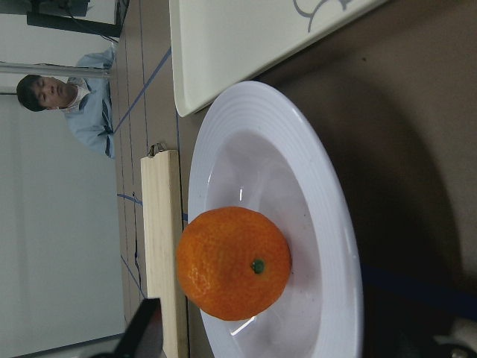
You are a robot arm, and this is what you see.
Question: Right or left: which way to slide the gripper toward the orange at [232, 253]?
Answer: left

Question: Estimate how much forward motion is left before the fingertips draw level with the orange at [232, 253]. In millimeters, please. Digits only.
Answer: 36

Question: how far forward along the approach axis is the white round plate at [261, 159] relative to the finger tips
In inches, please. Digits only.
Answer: 3

